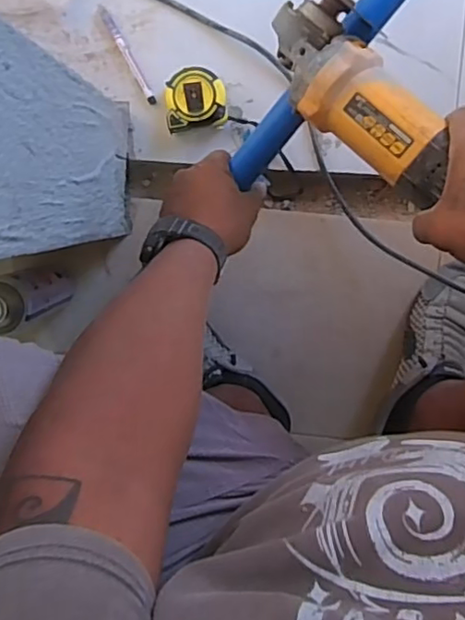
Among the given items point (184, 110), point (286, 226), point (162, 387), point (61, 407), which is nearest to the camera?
point (61, 407)

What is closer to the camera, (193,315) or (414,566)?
(414,566)

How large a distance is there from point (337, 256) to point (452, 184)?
1.272 feet

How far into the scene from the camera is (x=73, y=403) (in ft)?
1.107

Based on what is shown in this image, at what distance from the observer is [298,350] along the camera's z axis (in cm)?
81.4

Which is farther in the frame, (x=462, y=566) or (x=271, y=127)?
(x=271, y=127)

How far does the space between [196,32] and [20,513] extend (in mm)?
607

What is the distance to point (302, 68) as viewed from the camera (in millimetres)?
457

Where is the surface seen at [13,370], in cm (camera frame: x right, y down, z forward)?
(-14.6, 4.0, 40.5)

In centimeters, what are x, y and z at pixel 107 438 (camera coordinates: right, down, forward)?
(-6.8, 6.9, 33.1)

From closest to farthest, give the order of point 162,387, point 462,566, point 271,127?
point 462,566, point 162,387, point 271,127

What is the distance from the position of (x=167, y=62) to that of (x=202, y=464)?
0.499m

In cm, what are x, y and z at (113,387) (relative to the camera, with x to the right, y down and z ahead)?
(-6.9, 4.4, 35.1)

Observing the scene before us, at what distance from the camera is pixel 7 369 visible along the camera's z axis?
1.321 ft

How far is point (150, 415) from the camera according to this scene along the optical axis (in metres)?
0.358

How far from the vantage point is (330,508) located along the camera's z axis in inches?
13.12

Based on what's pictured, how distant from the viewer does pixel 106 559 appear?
0.276m

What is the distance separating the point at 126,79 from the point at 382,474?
58.0 centimetres

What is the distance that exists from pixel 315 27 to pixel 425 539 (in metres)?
0.370

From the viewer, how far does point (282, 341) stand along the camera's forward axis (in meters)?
0.813

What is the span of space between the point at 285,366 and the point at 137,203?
0.297 m

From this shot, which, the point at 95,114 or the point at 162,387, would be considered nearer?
the point at 162,387

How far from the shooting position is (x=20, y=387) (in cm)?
39.9
